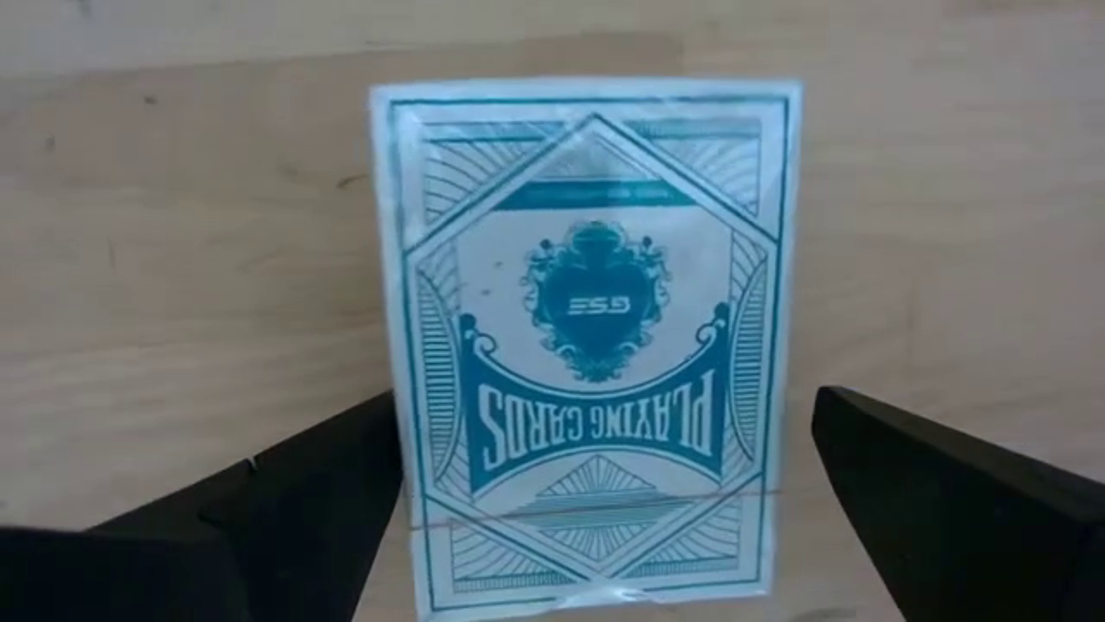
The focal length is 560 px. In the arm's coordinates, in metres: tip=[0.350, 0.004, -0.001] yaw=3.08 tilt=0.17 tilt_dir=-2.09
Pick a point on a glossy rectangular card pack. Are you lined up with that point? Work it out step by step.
Glossy rectangular card pack: at (591, 329)
Going straight down, the gripper lands at: (608, 409)
Error right in the image ≈ -0.007 m
Error up in the image ≈ 0.022 m
Image right, in the arm's axes = (cos(yaw), sin(yaw)) = (cos(3.08), sin(3.08)) = (-0.998, 0.062)
Image up, in the arm's axes = (-sin(yaw), cos(yaw)) = (-0.062, -0.998)
Move = error right × image right + error up × image up = -0.007 × (-0.998, 0.062) + 0.022 × (-0.062, -0.998) = (0.006, -0.022) m
Target = tip + move = (0.350, 0.004) + (0.006, -0.022) = (0.356, -0.018) m
Length of the move = √(0.006² + (-0.022)²) = 0.023 m
Lined up (within 0.02 m)? 0.023 ≥ 0.02, so no
